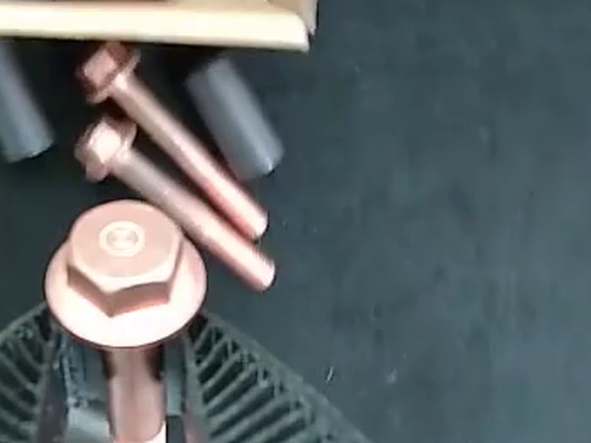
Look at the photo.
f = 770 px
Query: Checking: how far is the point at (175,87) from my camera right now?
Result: About 0.21 metres.
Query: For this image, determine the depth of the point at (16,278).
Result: About 0.22 metres.
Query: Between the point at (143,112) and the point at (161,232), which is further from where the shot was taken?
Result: The point at (143,112).
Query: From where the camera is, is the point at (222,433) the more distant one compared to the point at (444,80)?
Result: No.
